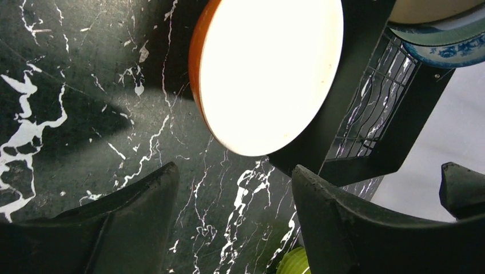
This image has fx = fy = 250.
<question>Report the distance the blue-and-white patterned bowl @ x=460, y=54 lies ahead of the fingertips along the gripper's heading.
a: 17.6 cm
b: 29.2 cm
c: 48.3 cm</question>
<answer>a</answer>
<question>Sideways move to line up with the blue-and-white patterned bowl @ x=460, y=54, please.
a: right by 26.2 cm
b: left by 26.2 cm</question>
<answer>a</answer>
